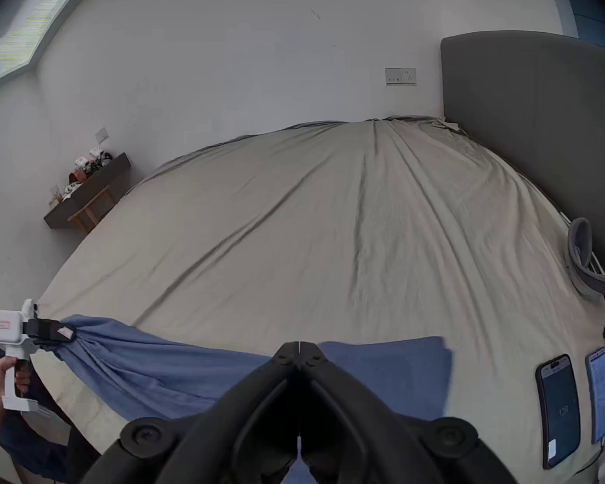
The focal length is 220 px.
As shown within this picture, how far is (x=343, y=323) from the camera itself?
284mm

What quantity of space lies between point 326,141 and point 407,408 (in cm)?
92.3

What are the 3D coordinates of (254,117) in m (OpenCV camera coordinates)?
(-0.279, -0.748, 1.173)

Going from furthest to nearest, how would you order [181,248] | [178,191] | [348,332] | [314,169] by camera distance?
[178,191] → [314,169] → [181,248] → [348,332]

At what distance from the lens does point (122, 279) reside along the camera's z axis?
0.457 m

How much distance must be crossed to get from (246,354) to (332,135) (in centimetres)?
94.8

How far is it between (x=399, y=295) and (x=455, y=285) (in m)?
0.096

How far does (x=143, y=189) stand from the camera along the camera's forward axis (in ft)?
3.439

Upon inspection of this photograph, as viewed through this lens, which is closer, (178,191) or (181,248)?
(181,248)

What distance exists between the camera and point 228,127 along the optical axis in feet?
4.024

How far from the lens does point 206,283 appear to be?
39.0 cm

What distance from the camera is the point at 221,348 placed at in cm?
28.4

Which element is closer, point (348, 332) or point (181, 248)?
point (348, 332)

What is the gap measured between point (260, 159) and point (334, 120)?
0.596 metres

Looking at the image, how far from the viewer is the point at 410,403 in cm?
18.2

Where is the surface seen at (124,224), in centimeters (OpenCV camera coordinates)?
(-75.5, -8.5, 73.9)

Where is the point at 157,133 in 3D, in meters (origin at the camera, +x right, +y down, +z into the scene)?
(-1.020, -0.787, 1.234)

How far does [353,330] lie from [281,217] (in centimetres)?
30.9

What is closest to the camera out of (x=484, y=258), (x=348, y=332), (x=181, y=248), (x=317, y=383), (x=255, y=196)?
(x=317, y=383)

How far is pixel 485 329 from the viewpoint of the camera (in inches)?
8.68

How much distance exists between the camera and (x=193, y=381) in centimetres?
23.3

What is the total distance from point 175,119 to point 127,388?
1.534m

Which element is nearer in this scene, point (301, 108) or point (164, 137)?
point (301, 108)
